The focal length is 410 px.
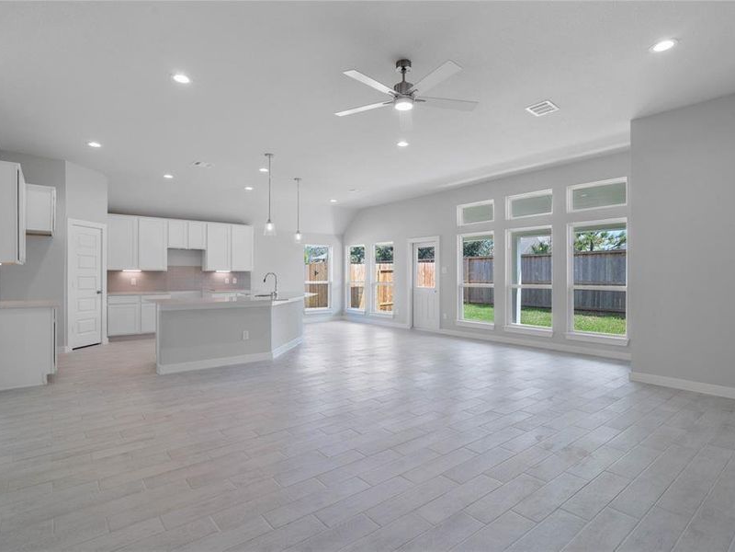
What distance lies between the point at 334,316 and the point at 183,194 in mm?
4893

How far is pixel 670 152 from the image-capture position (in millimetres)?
4419

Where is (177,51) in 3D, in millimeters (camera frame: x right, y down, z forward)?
(-1484, -1754, 3276)

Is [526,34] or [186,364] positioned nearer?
[526,34]

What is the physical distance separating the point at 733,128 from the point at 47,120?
731cm

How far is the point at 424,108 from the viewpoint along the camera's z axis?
171 inches

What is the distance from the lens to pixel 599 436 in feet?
10.1

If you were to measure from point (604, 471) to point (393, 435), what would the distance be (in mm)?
1414

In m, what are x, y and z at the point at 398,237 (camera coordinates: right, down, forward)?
(0.74, -0.91, 9.76)

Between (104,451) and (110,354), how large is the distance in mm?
4007

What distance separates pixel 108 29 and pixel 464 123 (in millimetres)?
3457

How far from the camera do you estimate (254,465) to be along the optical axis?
8.82 feet

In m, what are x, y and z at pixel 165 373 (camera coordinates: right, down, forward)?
(-2.47, 1.19, 5.13)

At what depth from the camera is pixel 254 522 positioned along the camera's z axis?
81.3 inches

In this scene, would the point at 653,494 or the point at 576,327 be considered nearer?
the point at 653,494

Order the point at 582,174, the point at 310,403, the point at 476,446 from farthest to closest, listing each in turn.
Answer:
the point at 582,174, the point at 310,403, the point at 476,446

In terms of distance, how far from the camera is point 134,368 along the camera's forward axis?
5.46m

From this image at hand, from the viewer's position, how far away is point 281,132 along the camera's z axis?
5055mm

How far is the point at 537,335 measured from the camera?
688 centimetres

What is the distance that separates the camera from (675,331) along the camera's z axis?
4394mm

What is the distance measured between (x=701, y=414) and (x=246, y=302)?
5002 millimetres

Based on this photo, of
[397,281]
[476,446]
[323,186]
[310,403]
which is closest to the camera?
[476,446]
